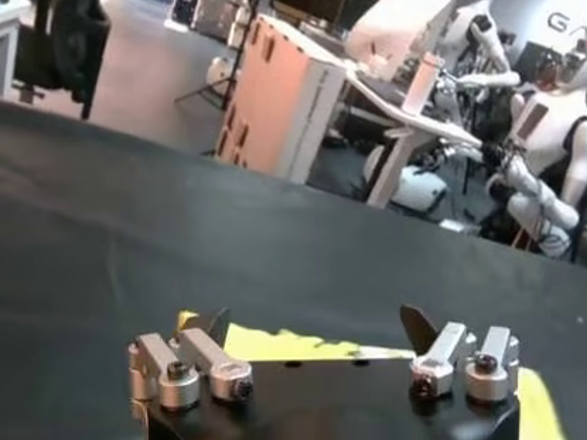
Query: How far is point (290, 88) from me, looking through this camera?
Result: Depth: 49.6 in.
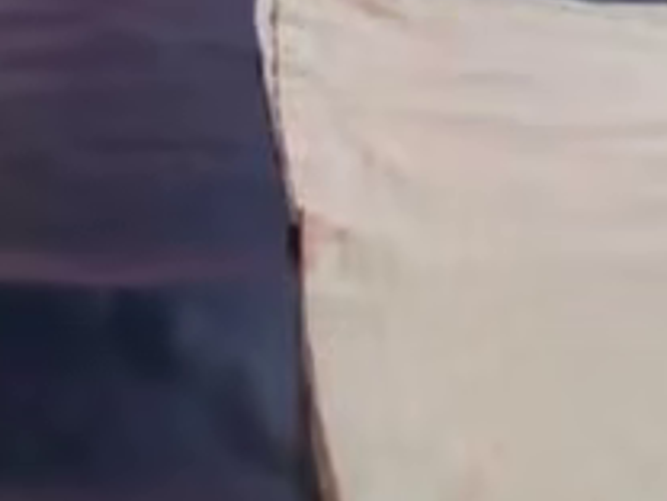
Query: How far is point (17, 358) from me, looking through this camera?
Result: Depth: 12.0 in.
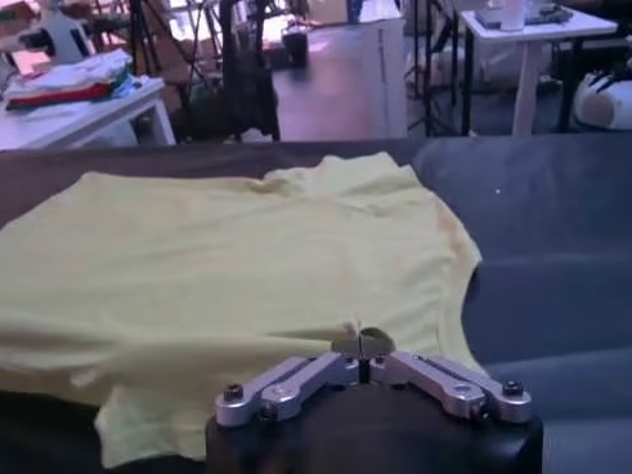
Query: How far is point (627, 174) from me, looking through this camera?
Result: Depth: 18.8 in.
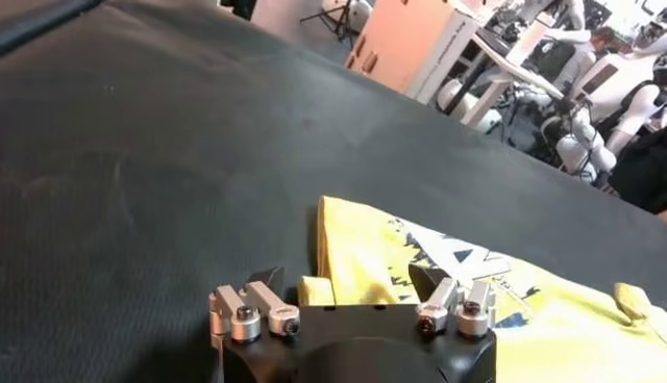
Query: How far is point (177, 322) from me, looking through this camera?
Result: Depth: 7.1 in.
